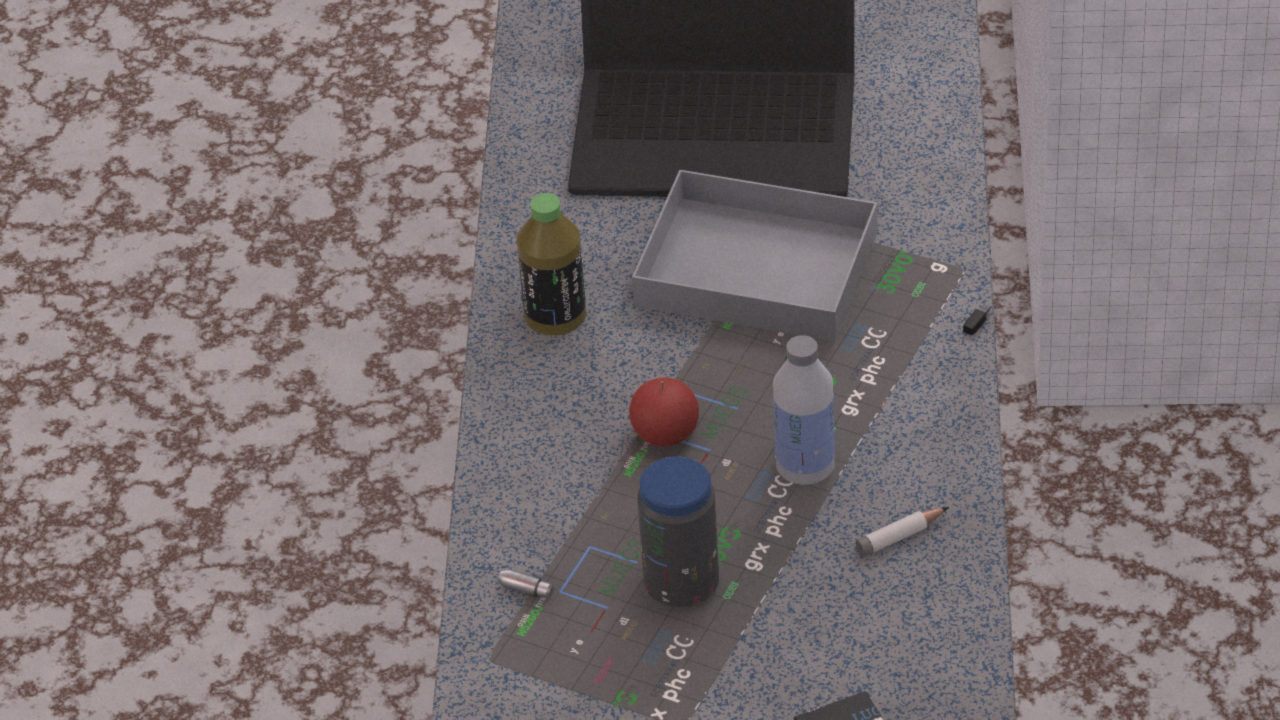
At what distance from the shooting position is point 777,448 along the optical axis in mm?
3621

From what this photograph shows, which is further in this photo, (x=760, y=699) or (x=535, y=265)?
(x=535, y=265)

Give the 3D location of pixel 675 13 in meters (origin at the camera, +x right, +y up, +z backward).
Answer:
(0.039, 0.381, -4.038)

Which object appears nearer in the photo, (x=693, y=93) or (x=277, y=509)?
(x=693, y=93)

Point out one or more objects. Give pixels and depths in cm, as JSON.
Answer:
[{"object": "marker", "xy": [896, 531], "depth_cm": 355.8}]

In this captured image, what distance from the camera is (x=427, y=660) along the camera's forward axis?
14.944 feet

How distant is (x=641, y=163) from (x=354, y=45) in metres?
1.535

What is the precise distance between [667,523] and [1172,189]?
1.325 m

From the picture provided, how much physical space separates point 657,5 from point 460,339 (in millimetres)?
1031

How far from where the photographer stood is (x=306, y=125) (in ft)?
17.384

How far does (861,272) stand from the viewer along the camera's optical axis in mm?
3843

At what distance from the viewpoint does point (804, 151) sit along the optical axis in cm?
397.0

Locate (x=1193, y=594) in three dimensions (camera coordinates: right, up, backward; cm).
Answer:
(68.9, -29.2, -456.9)

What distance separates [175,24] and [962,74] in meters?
1.770

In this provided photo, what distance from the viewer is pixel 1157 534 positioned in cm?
464.4

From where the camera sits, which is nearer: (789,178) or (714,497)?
(714,497)

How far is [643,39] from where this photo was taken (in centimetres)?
406.0

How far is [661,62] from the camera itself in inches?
160.39
